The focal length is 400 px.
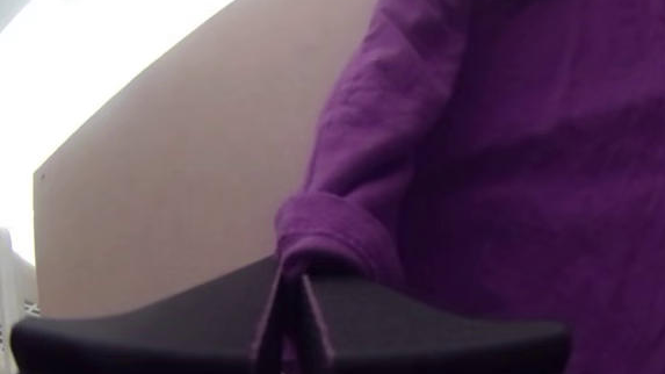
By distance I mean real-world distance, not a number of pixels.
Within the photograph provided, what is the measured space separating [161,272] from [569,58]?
337 mm

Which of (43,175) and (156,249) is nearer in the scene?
(156,249)

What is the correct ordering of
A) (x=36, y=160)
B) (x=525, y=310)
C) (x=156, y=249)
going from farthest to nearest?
(x=36, y=160) → (x=156, y=249) → (x=525, y=310)

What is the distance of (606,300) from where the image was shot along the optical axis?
0.567 ft

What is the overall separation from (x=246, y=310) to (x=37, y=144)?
0.687 metres

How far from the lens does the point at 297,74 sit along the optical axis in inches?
12.72

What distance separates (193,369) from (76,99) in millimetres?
650

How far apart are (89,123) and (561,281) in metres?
0.485

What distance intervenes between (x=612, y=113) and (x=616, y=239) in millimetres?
79

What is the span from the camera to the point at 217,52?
0.377m

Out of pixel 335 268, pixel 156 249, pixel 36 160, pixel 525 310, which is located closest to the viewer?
pixel 335 268

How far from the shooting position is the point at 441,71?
0.704ft

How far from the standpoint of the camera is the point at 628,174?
0.191 metres

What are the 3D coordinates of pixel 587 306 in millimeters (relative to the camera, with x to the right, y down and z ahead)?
(138, 65, 176)

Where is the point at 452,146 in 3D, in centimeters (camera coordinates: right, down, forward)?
(7.4, -2.4, 24.0)

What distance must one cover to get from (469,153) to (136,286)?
0.261 meters

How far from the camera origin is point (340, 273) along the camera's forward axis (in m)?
0.094

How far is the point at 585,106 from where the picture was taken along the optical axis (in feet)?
0.704

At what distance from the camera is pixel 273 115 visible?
31.3cm

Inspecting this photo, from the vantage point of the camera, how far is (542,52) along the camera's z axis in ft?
0.808

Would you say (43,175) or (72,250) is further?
(43,175)

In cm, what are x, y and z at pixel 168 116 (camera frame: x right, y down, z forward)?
(-15.7, -6.7, 35.8)

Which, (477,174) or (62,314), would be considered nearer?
(477,174)
